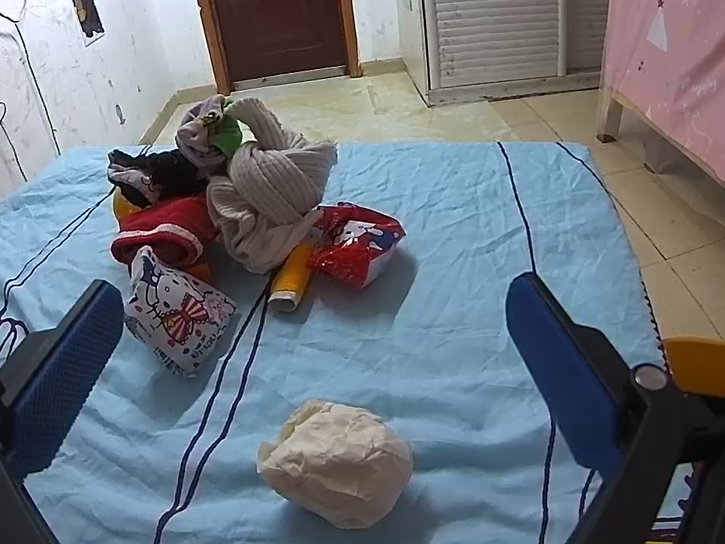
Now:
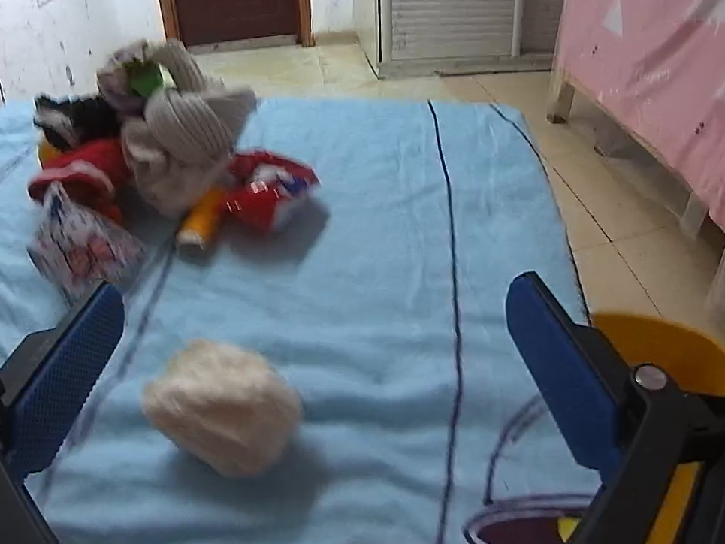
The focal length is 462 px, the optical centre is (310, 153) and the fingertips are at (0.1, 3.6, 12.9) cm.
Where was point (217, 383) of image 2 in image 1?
[334, 443]
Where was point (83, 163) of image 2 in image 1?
[170, 223]
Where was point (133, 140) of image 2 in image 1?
[219, 199]
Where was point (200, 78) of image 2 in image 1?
[282, 133]
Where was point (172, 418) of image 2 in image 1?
[290, 478]
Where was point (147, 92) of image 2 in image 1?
[229, 150]
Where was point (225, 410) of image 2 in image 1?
[344, 468]
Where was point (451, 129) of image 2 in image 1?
[523, 169]
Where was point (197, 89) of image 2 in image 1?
[279, 144]
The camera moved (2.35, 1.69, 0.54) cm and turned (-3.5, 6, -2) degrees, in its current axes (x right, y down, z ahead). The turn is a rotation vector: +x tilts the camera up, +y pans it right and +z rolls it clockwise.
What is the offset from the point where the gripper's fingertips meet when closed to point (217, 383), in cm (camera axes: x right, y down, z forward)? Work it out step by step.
Same point in image 1: (334, 443)
Lens distortion: too large to triangulate
Estimated depth ≈ 14.7 cm
Right of the camera ≈ -3.3 cm
Down from the camera ≈ 8.2 cm
Offset = (right, down, depth) - fingertips = (-3.3, 8.2, 14.7) - (0.1, 3.6, 12.9) = (-3.4, 4.6, 1.8) cm
Between the fingers? no
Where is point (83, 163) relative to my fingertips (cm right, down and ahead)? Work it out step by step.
Same point in image 1: (170, 223)
Lens distortion: too large to triangulate
Estimated depth ≈ 25.8 cm
Right of the camera ≈ -13.8 cm
Down from the camera ≈ 0.6 cm
Offset = (right, down, depth) - fingertips = (-13.8, 0.6, 25.8) - (0.1, 3.6, 12.9) = (-13.9, -3.0, 12.9) cm
Between the fingers? no
